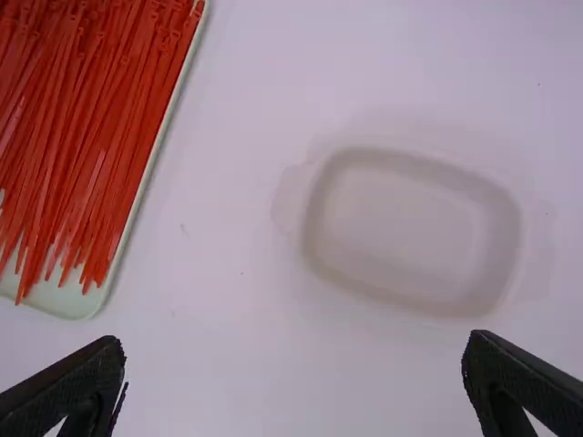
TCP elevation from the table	25 centimetres.
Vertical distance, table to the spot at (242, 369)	0 centimetres.
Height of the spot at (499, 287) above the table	3 centimetres.
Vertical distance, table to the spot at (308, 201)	4 centimetres.
